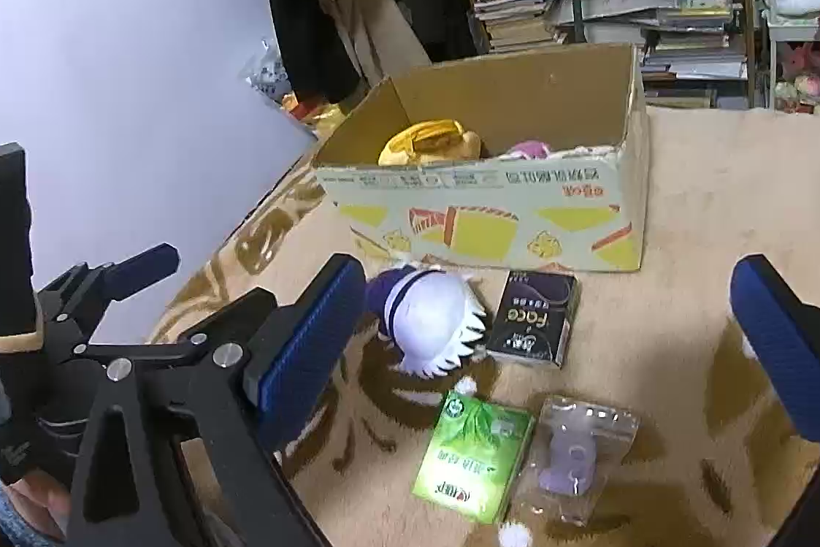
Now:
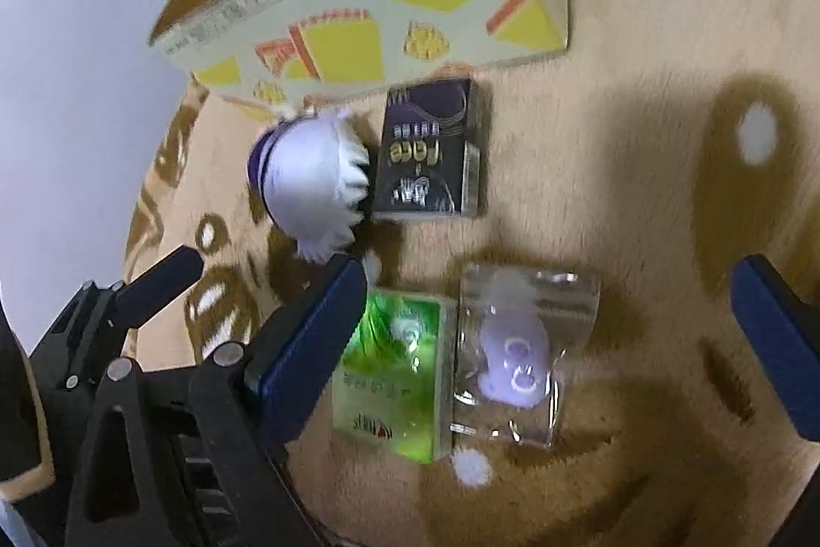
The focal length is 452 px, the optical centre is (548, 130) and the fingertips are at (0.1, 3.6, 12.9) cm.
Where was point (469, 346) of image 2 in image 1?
[538, 451]
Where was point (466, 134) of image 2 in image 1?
[566, 313]
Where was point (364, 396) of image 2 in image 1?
[454, 470]
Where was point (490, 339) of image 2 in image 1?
[557, 446]
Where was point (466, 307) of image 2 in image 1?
[541, 424]
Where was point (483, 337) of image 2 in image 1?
[552, 445]
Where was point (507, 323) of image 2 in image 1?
[571, 437]
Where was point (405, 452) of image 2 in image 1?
[473, 513]
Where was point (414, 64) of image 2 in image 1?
[529, 257]
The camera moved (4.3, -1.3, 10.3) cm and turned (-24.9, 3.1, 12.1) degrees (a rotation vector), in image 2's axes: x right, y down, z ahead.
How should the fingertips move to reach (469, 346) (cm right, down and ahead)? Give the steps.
Same point in image 1: (538, 451)
Lens distortion: too large to triangulate
Depth by eye ≈ 17.4 cm
Right of the camera ≈ -3.3 cm
Down from the camera ≈ 9.2 cm
From the fingertips = (right, down, depth) - fingertips = (-3.3, 9.2, 17.4) - (0.1, 3.6, 12.9) = (-3.4, 5.6, 4.5) cm
Would closing now pinch that exact spot? no
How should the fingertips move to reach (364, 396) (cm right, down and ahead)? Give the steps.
Same point in image 1: (454, 470)
Lens distortion: too large to triangulate
Depth by eye ≈ 15.5 cm
Right of the camera ≈ -7.8 cm
Down from the camera ≈ 11.3 cm
From the fingertips = (right, down, depth) - fingertips = (-7.8, 11.3, 15.5) - (0.1, 3.6, 12.9) = (-7.9, 7.7, 2.6) cm
Would closing now pinch that exact spot? no
